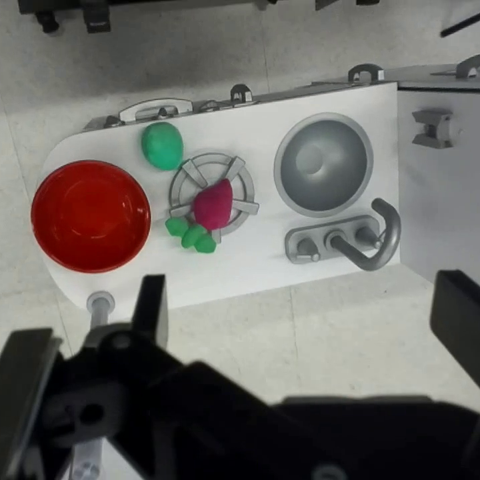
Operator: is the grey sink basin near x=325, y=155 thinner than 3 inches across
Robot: no
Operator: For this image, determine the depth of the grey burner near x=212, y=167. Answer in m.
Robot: 0.76 metres
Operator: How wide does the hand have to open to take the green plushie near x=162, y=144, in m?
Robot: 0.06 metres
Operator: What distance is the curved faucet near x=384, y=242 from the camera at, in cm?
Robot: 79 centimetres
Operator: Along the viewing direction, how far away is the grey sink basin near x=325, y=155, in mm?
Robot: 798 millimetres
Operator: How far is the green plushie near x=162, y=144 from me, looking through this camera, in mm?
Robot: 708 millimetres
